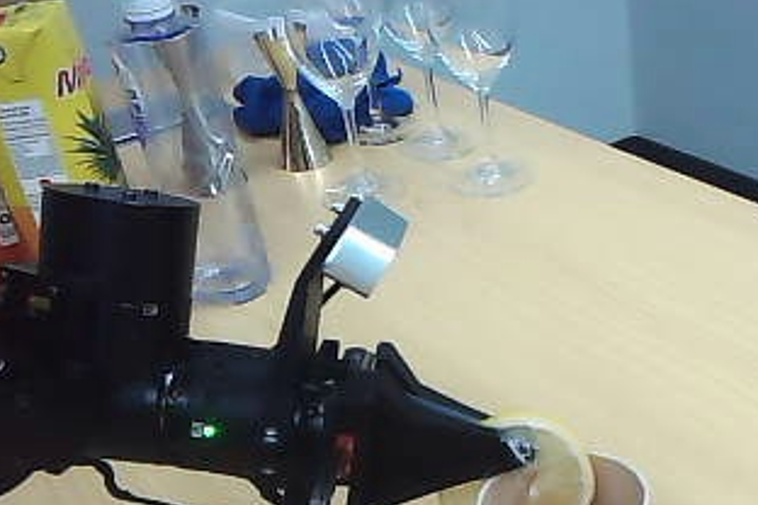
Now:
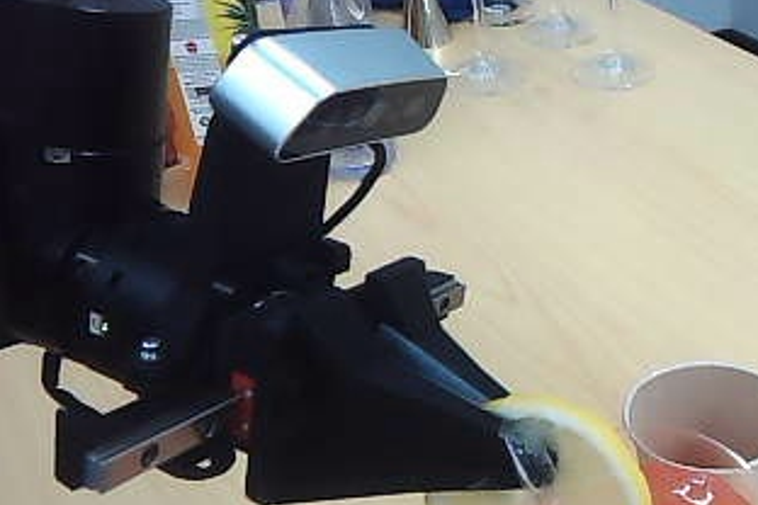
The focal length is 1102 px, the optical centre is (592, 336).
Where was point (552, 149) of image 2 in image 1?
[430, 258]
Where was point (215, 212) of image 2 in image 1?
moved
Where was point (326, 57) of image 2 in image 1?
moved
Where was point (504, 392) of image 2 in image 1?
moved
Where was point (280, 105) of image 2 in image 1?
moved
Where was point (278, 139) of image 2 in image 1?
moved
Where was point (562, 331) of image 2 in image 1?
hidden
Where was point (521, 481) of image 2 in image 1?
moved
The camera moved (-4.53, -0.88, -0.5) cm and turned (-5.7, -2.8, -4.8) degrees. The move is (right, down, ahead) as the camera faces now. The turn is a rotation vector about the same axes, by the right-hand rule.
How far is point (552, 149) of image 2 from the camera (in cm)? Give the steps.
In image 1: (430, 258)
Lens distortion: small
Without the rotation = (430, 258) rotated by (5.7, 2.8, 4.8) degrees = (495, 136)
Shift in x = 495 − 552 = -57 px
Pixels from centre = 495 − 592 = -97 px
Depth = (focal length × move right − pixels from centre × move ahead) / shift = (1102 × (-4.53) − (-97) × (-0.5)) / (-57) = (-4992.06 − 48.5) / (-57) = -5040.56 / (-57) = 88.4 cm
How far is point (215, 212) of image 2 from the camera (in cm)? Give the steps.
In image 1: it moved, so can't triangulate
Estimated depth ≈ 31.0 cm
